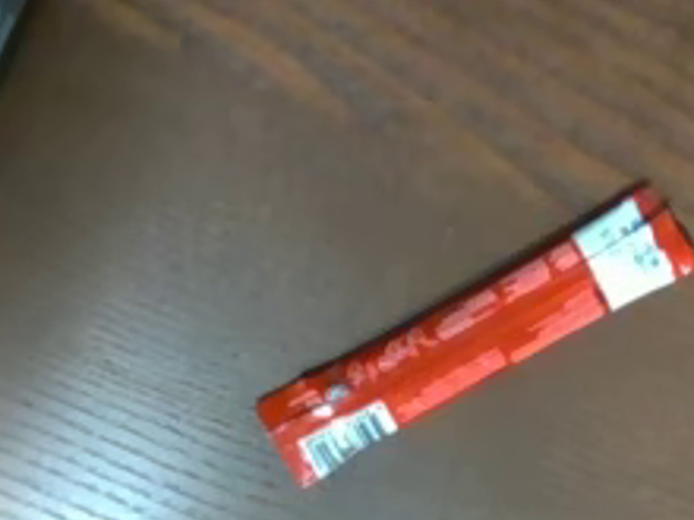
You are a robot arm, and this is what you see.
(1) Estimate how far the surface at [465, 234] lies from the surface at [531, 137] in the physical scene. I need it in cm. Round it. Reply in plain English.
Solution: The surface at [531, 137] and the surface at [465, 234] sit about 4 cm from each other.
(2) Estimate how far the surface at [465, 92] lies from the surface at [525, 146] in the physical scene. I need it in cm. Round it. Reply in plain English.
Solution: The surface at [525, 146] and the surface at [465, 92] sit about 3 cm from each other.
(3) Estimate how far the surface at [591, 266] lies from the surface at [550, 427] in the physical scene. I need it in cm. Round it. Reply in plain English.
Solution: The surface at [550, 427] and the surface at [591, 266] sit about 6 cm from each other.
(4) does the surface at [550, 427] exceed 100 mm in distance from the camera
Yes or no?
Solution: Yes.
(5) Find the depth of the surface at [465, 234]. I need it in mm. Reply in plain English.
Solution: The z-distance from the camera to the surface at [465, 234] is 355 mm.
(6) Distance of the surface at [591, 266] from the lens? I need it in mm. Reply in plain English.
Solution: From where the picture was taken, the surface at [591, 266] is about 348 mm away.
